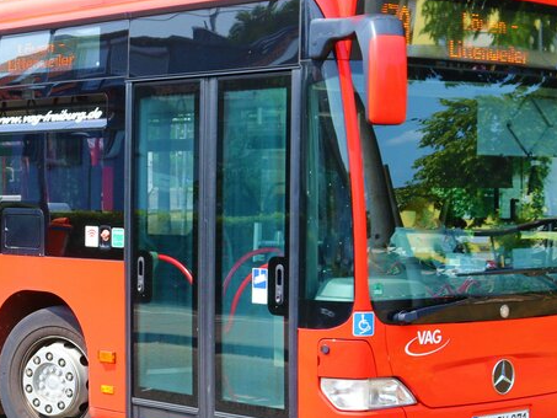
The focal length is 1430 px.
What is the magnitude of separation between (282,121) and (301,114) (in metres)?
0.17

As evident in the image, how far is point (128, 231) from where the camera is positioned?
8686 mm

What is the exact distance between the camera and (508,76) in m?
8.53

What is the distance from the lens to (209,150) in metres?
8.29

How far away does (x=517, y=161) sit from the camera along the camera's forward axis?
8484 millimetres

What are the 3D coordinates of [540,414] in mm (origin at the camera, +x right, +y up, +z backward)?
(1519, -1204, -8594)

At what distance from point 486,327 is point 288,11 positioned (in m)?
2.08

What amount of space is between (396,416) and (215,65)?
2.23 metres

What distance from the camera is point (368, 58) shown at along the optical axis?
725 centimetres

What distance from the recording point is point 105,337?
8.78 metres

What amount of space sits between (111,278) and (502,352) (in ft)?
7.74

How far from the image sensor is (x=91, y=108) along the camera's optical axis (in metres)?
9.01

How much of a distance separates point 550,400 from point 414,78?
2.14m

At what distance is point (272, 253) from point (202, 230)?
0.57 m

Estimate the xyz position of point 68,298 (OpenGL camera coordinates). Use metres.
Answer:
(-1.34, -0.57, -9.07)

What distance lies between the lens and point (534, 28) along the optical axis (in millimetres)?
8748

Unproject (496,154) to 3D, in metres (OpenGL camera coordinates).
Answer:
(1.23, 0.31, -8.34)

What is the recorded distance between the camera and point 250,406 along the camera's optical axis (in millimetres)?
8005

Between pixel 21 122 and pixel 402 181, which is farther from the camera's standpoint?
pixel 21 122
